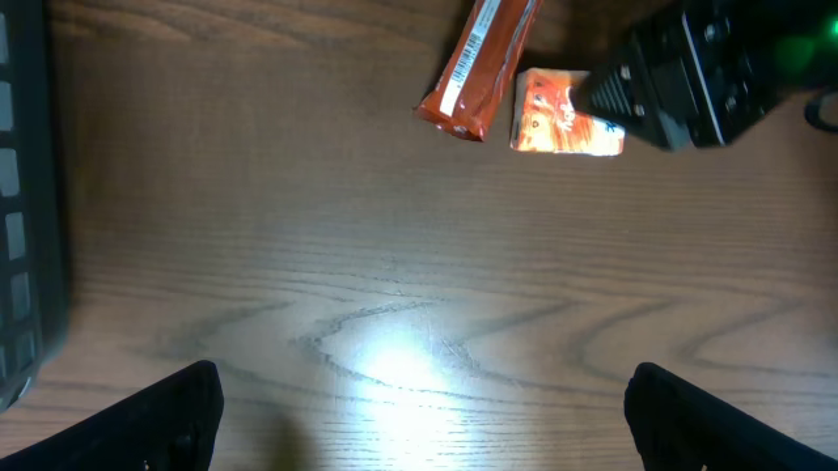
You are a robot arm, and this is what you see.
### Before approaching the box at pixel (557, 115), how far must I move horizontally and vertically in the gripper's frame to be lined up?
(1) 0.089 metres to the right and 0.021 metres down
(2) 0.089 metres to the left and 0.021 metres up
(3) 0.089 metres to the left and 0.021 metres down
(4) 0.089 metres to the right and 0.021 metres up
(4)

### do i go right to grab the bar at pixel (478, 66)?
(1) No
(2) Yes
(2)

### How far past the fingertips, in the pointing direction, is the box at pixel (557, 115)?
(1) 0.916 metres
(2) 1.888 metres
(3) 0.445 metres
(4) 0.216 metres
(4)

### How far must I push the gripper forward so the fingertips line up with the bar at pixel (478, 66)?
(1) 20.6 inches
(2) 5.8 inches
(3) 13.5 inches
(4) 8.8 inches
(4)

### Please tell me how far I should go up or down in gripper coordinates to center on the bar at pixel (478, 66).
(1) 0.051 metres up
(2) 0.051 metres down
(1)

